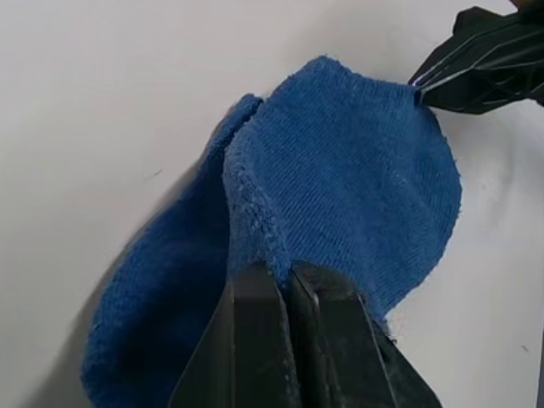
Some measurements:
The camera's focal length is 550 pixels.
Q1. Please estimate how far pixel <6, 310> lies from pixel <97, 251>. In centimetres, please.
A1. 3.0 cm

Q2. Range to pixel <433, 78>? In centimetres, please.
A2. 19.8 cm

Q3. How far away from the viewer does pixel <6, 310> sit? In centimetres, please.
A3. 12.3 cm

Q4. Which is the more faraway one, pixel <97, 251> or pixel <431, 329>?
A4. pixel <431, 329>

Q5. Between pixel <25, 176> and pixel <331, 97>, how far is it? In centimetres, please.
A5. 9.4 cm

Q6. Please estimate how far pixel <433, 78> lies from pixel <431, 329>. In centimetres, please.
A6. 8.9 cm

